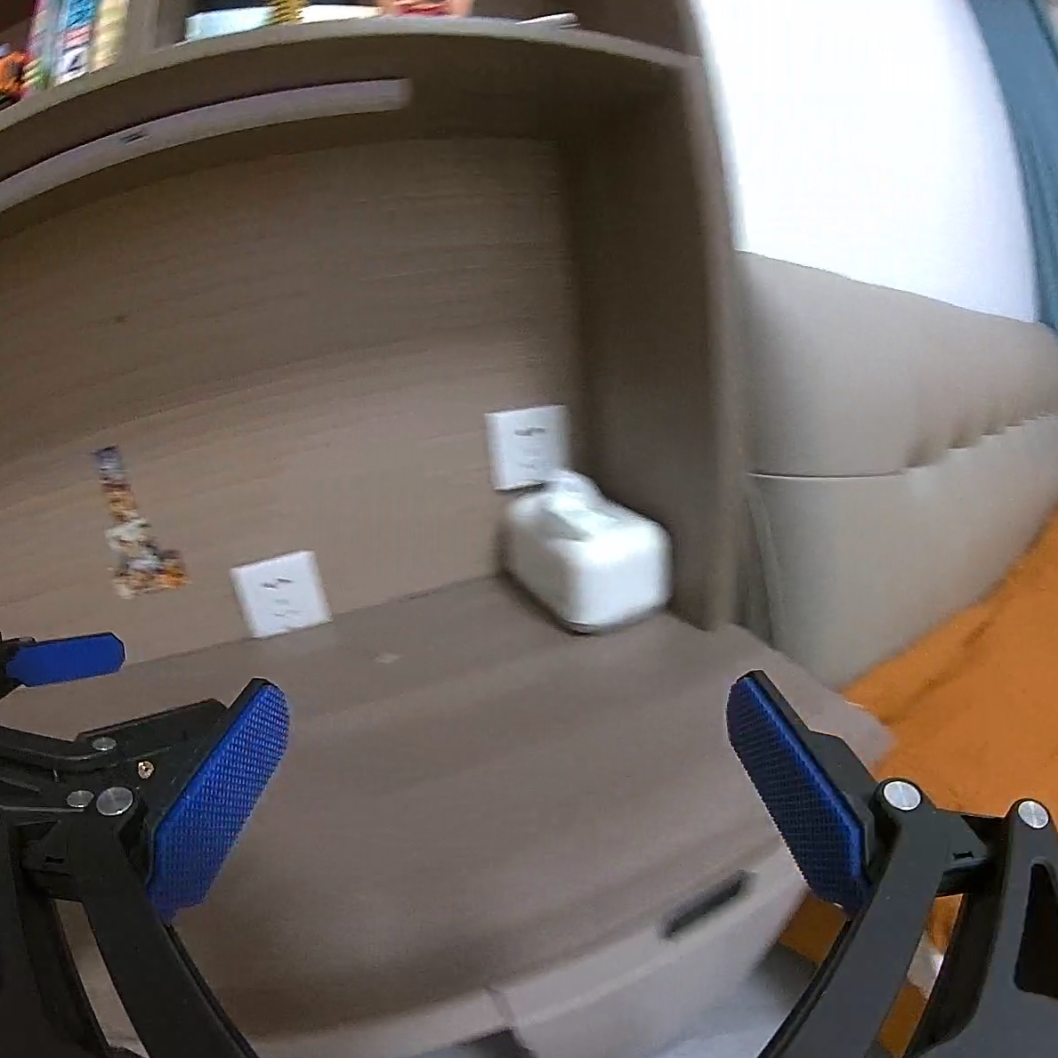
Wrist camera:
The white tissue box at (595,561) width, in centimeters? 12.3 cm
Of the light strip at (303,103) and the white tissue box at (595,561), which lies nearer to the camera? the light strip
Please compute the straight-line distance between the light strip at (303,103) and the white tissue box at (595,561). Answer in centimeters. 44.5 cm
